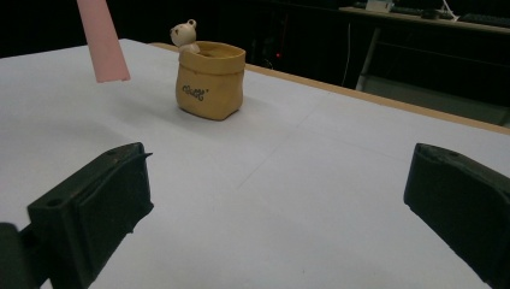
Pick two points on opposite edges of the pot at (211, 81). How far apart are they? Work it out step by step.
Physical span ≈ 7.6 cm
Edge pixels: (178, 70), (243, 70)
Span in pixels = 243 - 178 = 65 px
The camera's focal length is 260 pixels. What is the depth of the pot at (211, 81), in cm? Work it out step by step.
Depth = focal length × physical span / span in pixels = 260 × 7.6 / 65 = 30.4 cm
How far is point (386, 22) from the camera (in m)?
0.988
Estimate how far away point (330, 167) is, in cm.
25.6
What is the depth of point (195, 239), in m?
0.176
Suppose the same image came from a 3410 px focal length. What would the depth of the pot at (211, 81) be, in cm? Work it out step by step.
Depth = focal length × physical span / span in pixels = 3410 × 7.6 / 65 = 398.7 cm
